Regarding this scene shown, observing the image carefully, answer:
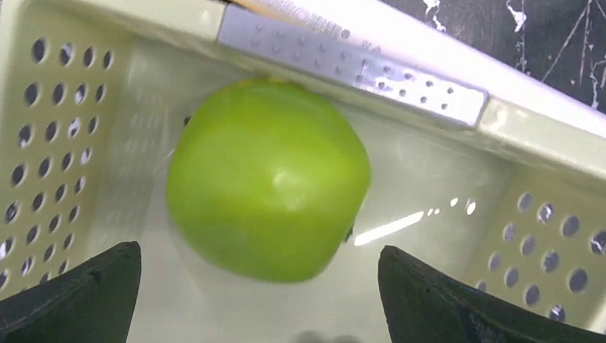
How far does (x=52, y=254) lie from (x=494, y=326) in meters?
0.184

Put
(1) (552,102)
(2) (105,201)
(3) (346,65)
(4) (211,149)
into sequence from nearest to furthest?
(3) (346,65), (4) (211,149), (1) (552,102), (2) (105,201)

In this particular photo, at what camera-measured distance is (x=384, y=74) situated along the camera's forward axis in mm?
123

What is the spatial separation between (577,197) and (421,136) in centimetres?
6.6

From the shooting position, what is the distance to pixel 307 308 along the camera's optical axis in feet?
0.743

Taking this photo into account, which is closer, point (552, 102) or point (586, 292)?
point (586, 292)

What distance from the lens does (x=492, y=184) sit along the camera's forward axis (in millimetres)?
208

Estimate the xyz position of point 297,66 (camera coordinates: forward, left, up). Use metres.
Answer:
(0.121, 0.002, 0.028)

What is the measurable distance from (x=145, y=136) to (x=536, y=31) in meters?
0.185

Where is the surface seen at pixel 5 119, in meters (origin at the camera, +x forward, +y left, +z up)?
(0.134, 0.096, 0.017)

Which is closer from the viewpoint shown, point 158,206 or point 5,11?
point 5,11

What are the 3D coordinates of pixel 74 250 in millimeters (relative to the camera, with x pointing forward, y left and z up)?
(207, 115, -39)

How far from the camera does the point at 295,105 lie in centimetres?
15.4

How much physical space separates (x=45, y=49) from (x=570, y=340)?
0.163 m

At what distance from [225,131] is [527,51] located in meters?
0.145

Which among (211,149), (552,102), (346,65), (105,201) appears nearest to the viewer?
(346,65)

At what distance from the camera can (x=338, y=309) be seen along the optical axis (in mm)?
226

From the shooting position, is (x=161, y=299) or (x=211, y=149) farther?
(x=161, y=299)

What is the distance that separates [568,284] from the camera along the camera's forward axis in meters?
0.156

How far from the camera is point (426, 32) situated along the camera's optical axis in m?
0.188

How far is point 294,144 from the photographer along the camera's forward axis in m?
0.147

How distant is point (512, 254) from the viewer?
0.195m

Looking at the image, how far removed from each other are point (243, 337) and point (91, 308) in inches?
5.59
